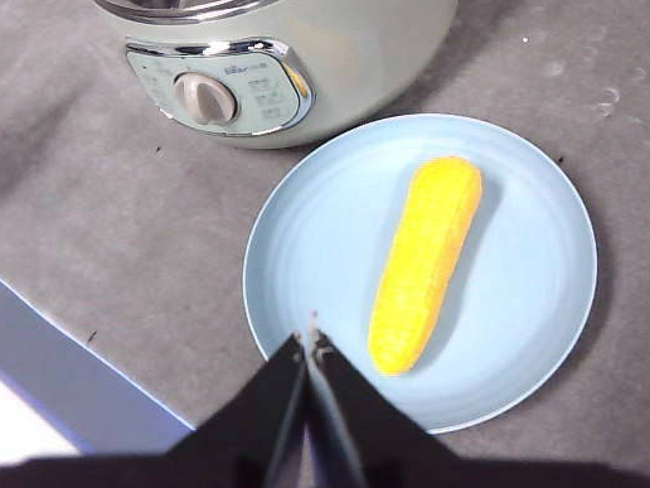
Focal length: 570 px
**Does the yellow-orange corn near (425, 259) stretch wider than 0.8 inches? (Y/N)**
Y

**Tell me how long the yellow-orange corn near (425, 259) is, end to end. (in inches) Tell me briefly.**
5.1 inches end to end.

**Kindly provide the distance between the light-blue plate near (538, 252) and the sage-green steamer near (275, 24). (in inches) Tell me briefly.**
roughly 7.7 inches

